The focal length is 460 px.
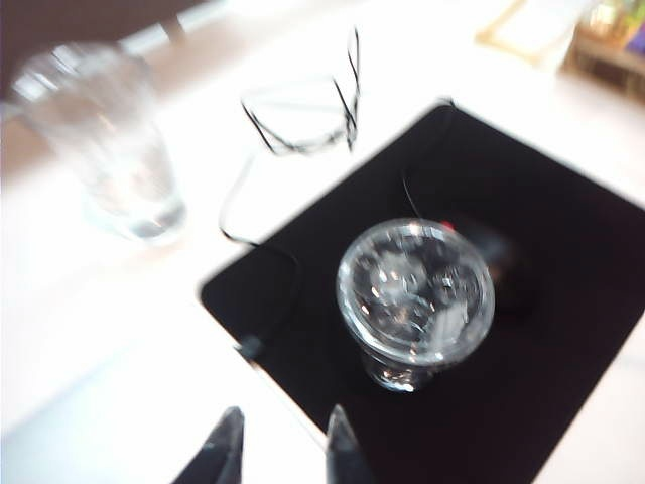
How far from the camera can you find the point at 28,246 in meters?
0.43

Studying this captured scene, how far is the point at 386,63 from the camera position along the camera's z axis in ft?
1.90

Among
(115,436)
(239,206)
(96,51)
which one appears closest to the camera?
(115,436)

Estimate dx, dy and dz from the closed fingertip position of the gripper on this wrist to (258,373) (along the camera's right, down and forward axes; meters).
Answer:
(-0.046, 0.061, 0.254)

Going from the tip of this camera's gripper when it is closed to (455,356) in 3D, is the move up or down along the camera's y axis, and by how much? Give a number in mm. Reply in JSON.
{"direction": "down", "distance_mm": 24}

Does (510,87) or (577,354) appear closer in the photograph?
(577,354)

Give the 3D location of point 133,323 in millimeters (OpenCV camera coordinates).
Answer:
(-164, 66, 382)

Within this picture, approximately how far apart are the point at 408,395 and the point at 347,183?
0.22 metres

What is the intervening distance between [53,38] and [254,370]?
437 mm

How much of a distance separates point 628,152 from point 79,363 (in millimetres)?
558

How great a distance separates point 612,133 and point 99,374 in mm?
546

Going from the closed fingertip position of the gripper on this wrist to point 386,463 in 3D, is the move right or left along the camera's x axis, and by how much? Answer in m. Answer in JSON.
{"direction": "right", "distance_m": 0.047}

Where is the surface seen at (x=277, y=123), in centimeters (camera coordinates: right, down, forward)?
(-6.0, -13.6, 51.8)

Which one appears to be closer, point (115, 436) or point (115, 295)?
point (115, 436)

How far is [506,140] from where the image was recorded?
1.614ft

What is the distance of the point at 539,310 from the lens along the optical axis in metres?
0.38

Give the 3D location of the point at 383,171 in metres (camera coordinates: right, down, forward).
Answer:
(0.054, -0.073, 0.469)

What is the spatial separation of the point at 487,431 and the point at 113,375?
27.3 cm

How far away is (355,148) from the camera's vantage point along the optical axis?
494 millimetres

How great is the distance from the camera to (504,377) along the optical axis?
0.35 metres

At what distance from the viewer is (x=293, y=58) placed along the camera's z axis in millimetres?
587

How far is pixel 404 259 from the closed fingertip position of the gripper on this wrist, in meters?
0.20

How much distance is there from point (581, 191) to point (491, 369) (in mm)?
216

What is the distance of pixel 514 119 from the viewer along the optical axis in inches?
20.28

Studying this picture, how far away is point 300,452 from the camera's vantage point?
307mm

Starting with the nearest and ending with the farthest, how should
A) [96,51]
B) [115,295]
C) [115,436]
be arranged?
1. [115,436]
2. [96,51]
3. [115,295]

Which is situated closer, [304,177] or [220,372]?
[220,372]
